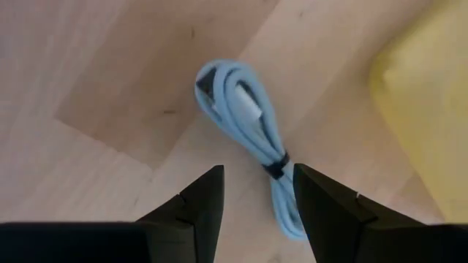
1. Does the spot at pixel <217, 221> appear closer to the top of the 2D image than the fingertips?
no
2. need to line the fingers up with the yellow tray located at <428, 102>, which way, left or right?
right
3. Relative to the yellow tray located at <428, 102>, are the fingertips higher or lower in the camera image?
lower
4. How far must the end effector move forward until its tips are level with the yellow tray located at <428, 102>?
1.9 inches
